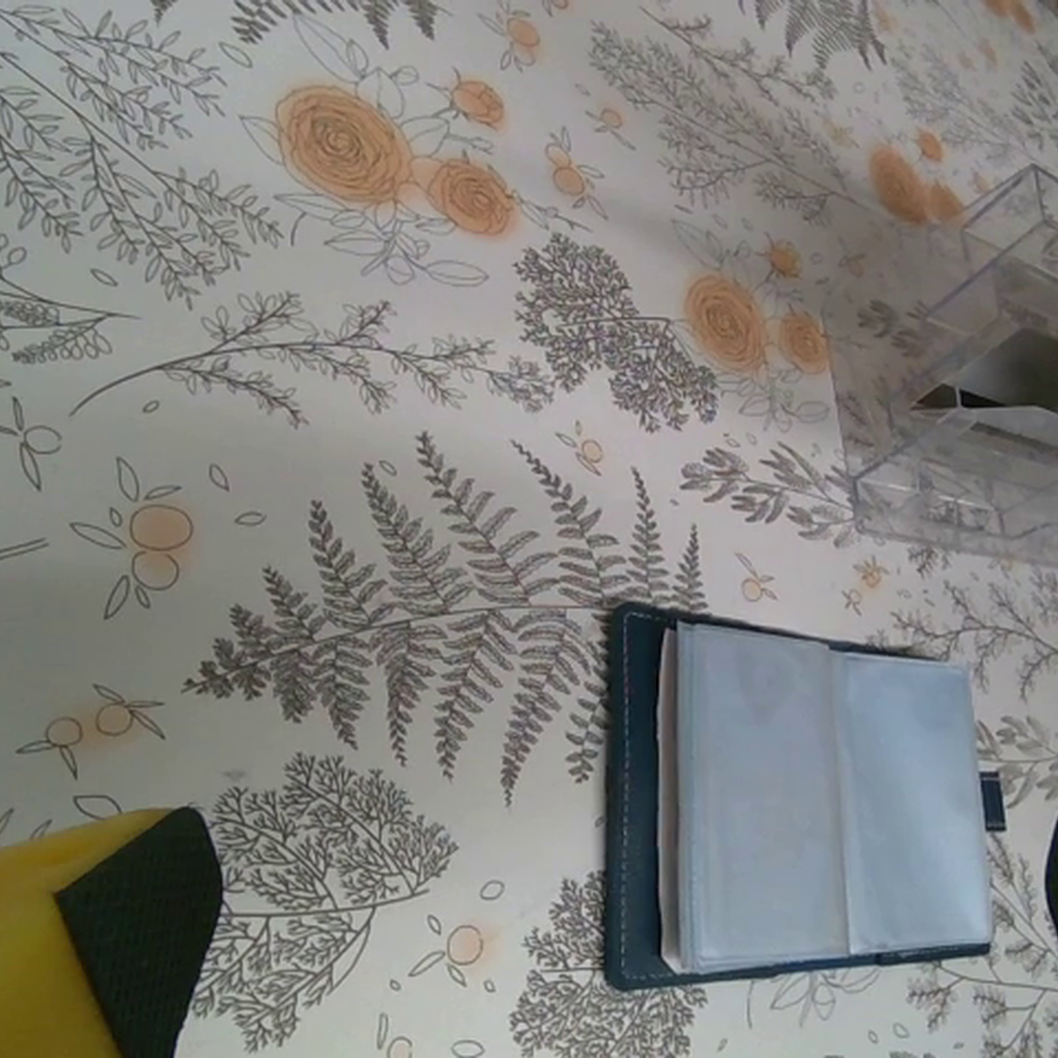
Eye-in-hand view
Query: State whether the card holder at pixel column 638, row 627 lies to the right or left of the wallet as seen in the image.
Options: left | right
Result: left
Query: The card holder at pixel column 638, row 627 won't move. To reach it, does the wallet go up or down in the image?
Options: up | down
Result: up
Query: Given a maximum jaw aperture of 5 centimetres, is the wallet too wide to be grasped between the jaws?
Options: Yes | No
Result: Yes
